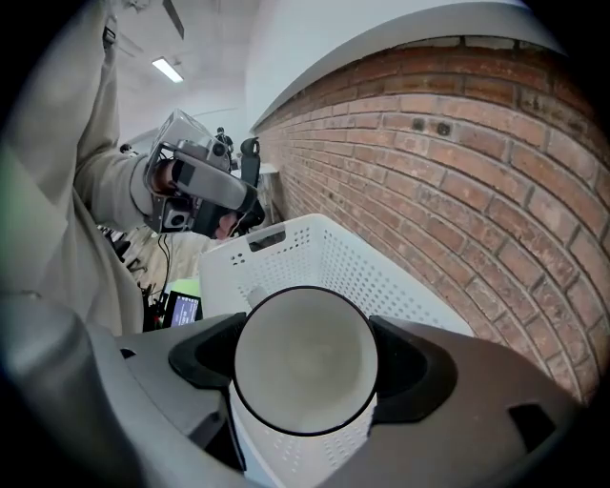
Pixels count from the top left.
**What's the depth to the spot at pixel (242, 364) in centimeters? Answer in JSON.**
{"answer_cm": 7.1}

**Does this frame include the pale cup? Answer in JSON.**
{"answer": true}

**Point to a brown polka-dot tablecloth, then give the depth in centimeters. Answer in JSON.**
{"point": null, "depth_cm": null}

**The white perforated basket at (362, 276) vs the spot at pixel (368, 329), which is nearer the lens? Answer in JSON.**
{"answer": "spot at pixel (368, 329)"}

